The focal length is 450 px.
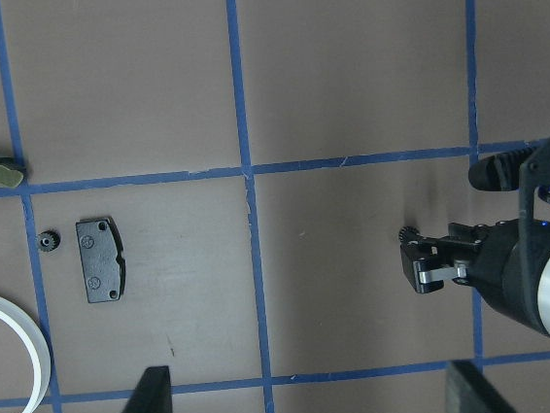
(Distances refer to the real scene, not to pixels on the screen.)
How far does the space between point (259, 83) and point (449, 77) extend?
198 mm

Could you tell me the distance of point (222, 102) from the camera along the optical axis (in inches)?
18.59

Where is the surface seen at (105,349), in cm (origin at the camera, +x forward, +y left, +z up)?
(50.1, 19.0, -16.0)

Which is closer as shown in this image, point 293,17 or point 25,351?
point 293,17

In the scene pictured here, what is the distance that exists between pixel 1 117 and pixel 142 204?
171 millimetres

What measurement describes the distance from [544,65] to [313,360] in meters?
0.40

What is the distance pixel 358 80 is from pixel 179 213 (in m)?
0.24

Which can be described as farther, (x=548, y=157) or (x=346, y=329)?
(x=346, y=329)

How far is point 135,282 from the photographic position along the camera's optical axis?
493 mm

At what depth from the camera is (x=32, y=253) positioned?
487 millimetres

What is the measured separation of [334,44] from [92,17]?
24.9 centimetres

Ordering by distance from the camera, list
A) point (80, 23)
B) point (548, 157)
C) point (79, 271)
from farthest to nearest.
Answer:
1. point (79, 271)
2. point (80, 23)
3. point (548, 157)

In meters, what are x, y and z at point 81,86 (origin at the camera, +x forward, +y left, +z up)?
(0.467, 0.201, 0.124)

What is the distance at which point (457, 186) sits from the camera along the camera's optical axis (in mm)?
488

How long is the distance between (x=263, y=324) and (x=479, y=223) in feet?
0.86

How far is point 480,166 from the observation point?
0.35m

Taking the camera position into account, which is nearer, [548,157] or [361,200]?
[548,157]

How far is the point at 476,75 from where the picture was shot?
0.47 meters

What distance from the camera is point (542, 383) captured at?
0.52 metres

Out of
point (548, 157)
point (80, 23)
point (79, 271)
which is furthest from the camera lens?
point (79, 271)

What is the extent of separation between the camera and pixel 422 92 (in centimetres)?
47.5

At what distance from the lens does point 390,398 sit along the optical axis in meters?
0.51

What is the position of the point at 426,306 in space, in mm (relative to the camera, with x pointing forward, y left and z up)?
(503, -168, -112)
